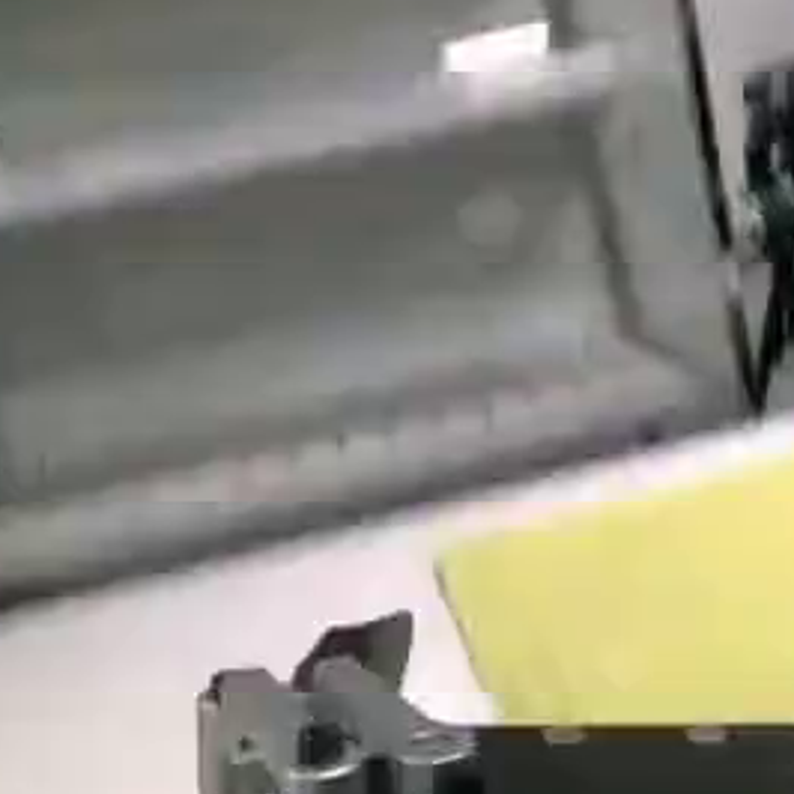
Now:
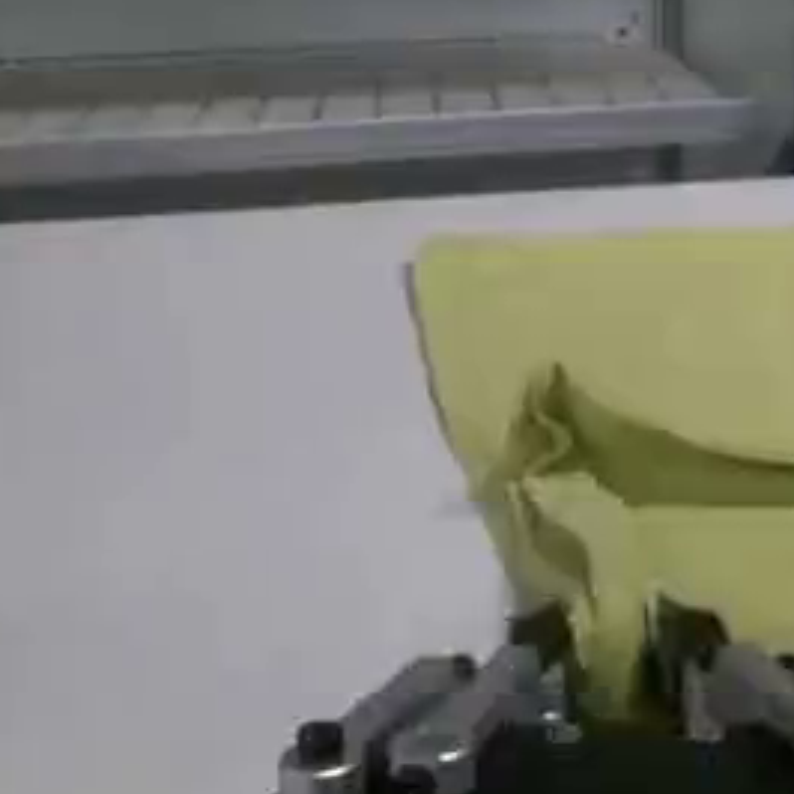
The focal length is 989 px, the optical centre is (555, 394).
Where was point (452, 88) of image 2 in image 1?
[449, 406]
